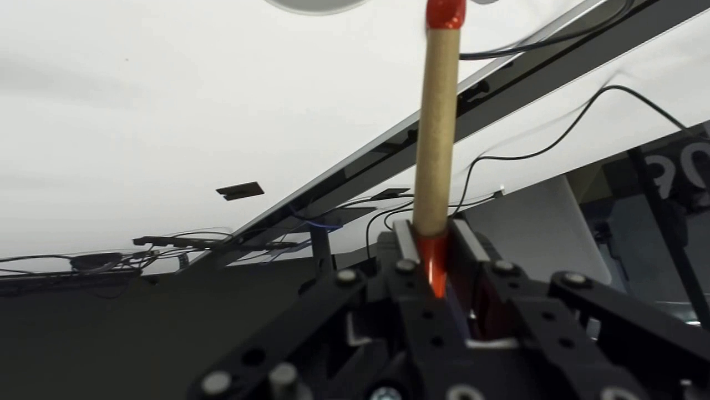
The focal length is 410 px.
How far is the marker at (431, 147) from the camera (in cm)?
16.4
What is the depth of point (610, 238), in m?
4.385
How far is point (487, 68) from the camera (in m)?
0.515
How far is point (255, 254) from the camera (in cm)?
142.6
